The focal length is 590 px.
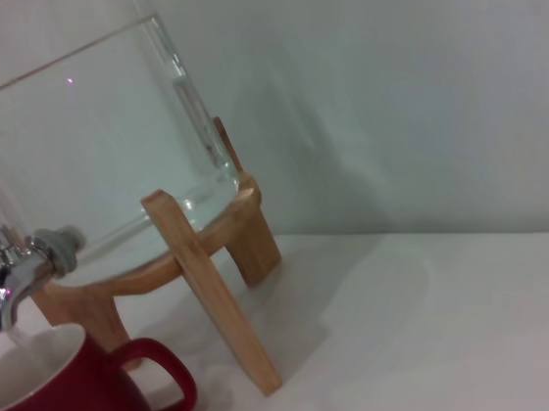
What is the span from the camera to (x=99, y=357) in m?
0.354

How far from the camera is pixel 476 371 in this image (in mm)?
324

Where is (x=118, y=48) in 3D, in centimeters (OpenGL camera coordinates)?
(-8.9, 9.0, -34.3)

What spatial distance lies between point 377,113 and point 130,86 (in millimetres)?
188

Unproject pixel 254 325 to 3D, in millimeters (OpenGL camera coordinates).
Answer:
(-16, -94, -464)

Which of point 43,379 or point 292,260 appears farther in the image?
point 292,260

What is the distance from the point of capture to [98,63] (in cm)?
33.9

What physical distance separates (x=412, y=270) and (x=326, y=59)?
0.170m

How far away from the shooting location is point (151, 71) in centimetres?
35.6

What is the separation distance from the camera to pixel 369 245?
50.0cm

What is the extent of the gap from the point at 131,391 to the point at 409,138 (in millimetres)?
259

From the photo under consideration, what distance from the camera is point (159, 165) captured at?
362 mm

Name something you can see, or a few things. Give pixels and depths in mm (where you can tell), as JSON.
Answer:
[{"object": "faucet", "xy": [13, 274], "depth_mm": 352}, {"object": "glass jar", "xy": [97, 148]}]

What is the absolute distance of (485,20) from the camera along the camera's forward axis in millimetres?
359

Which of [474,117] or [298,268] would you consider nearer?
[474,117]

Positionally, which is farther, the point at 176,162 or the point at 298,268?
the point at 298,268

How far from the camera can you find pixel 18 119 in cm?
34.1

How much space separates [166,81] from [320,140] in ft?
0.551
